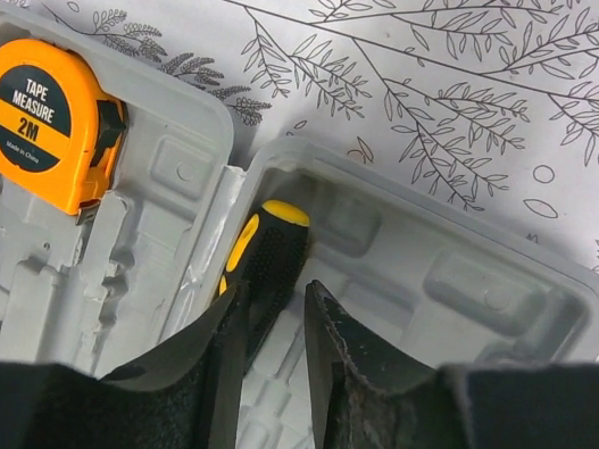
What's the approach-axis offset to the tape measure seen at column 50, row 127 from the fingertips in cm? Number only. 5.7
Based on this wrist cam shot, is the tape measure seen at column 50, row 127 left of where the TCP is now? Yep.
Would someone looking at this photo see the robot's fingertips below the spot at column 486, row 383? Nope.
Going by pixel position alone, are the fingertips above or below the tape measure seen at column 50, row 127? Below.
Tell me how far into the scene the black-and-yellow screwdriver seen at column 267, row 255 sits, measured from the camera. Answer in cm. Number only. 14.9
